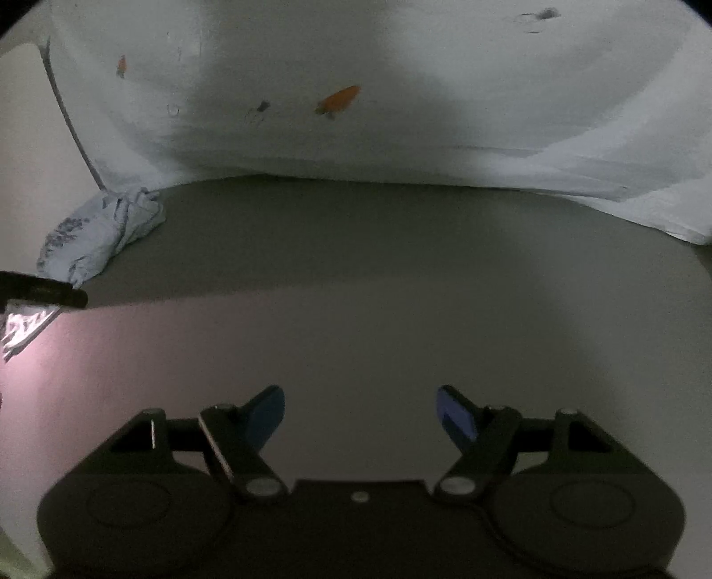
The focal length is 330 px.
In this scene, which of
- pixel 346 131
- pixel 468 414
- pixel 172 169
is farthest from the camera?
pixel 172 169

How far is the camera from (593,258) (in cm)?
33.6

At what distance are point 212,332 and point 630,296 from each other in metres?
0.467

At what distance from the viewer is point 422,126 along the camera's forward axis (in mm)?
368

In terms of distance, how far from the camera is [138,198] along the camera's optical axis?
20.29 inches

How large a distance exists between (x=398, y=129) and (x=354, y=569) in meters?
0.440

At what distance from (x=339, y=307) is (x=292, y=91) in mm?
318

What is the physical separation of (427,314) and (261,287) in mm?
177

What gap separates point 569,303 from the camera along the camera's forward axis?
0.297m

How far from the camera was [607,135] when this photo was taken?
299mm

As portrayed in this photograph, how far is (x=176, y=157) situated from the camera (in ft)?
1.736

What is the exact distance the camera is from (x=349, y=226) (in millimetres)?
409

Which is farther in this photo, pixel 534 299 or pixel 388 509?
pixel 534 299

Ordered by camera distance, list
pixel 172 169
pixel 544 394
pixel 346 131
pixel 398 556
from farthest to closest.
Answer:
pixel 172 169 > pixel 346 131 > pixel 544 394 > pixel 398 556

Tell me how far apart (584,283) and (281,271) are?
34.6 cm

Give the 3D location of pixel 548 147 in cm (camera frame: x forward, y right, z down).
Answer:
(34.4, 24.3, -21.2)

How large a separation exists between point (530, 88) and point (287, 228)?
35.9 cm

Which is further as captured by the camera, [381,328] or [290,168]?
[290,168]

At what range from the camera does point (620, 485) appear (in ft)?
0.145

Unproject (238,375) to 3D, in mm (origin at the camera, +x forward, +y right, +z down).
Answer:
(278, -110, 58)

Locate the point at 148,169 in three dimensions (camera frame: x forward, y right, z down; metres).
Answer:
(0.567, -0.463, -0.308)

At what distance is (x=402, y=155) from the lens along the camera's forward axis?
0.408 meters

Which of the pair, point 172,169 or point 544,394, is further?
point 172,169
